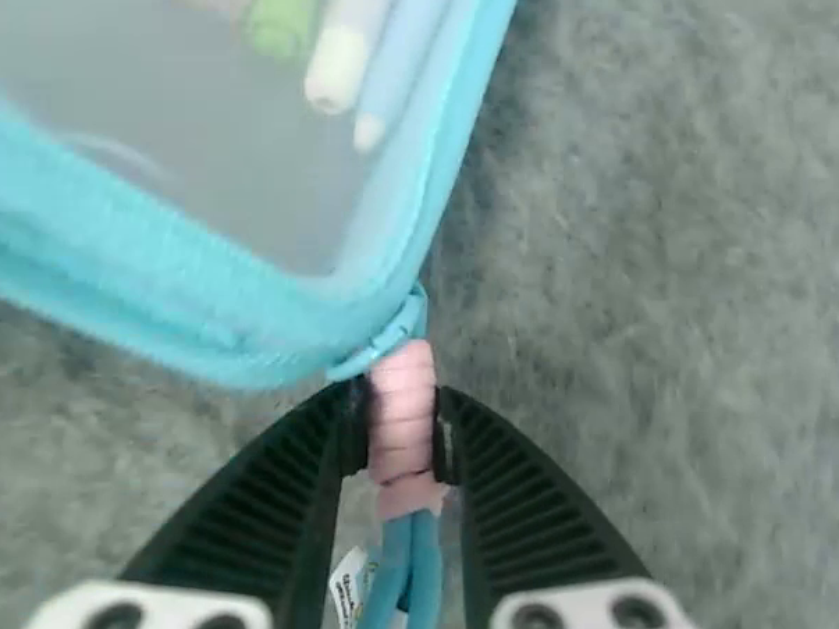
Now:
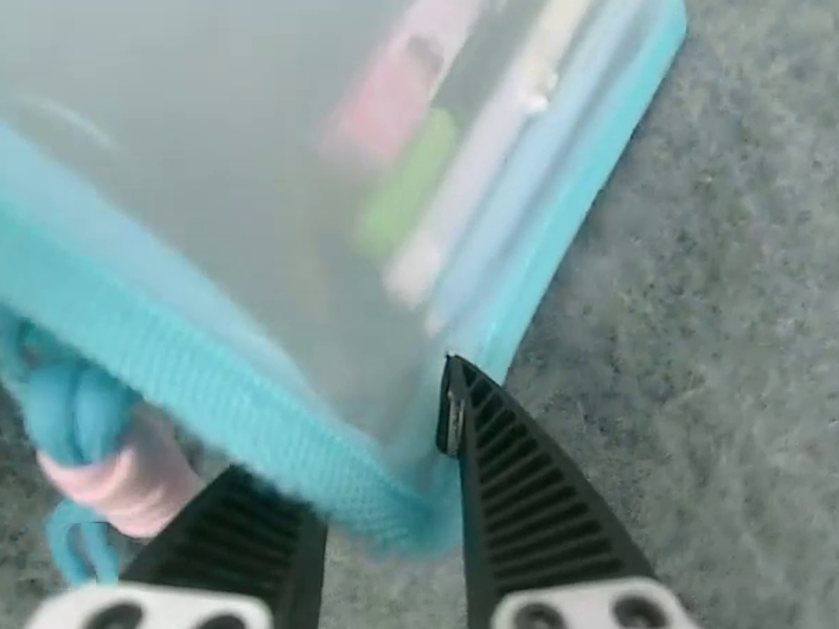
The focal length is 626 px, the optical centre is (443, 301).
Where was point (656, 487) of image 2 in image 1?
[594, 427]
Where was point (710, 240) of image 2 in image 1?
[656, 161]
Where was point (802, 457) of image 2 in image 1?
[749, 396]
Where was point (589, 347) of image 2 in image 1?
[524, 276]
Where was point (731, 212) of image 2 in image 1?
[678, 132]
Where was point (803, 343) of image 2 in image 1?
[752, 274]
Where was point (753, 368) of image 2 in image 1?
[699, 300]
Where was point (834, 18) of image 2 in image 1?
out of view
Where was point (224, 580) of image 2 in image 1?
on the gripper
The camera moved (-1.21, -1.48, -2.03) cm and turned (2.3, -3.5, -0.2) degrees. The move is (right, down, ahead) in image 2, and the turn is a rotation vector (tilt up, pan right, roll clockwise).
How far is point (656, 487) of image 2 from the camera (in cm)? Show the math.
Same point in image 1: (594, 427)
Lens distortion: small
Without the rotation = (594, 427) rotated by (-2.3, 3.5, 0.2) degrees = (636, 456)
Disparity in y = 456 - 487 = -31 px
Pixels from centre = 456 - 301 = 155 px
Depth = (focal length * move down - pixels from centre * move ahead) / disparity = (626 * (-1.48) - 155 * (-2.03)) / (-31) = (-926.48 - (-314.65)) / (-31) = -611.83 / (-31) = 19.7 cm
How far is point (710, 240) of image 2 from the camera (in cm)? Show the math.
Same point in image 1: (656, 161)
Lens distortion: small
Without the rotation = (656, 161) rotated by (-2.3, 3.5, 0.2) degrees = (698, 185)
Disparity in y = 185 - 240 = -55 px
Pixels from centre = 185 - 301 = -116 px
Depth = (focal length * move down - pixels from centre * move ahead) / disparity = (626 * (-1.48) - (-116) * (-2.03)) / (-55) = (-926.48 - 235.48) / (-55) = -1161.96 / (-55) = 21.1 cm
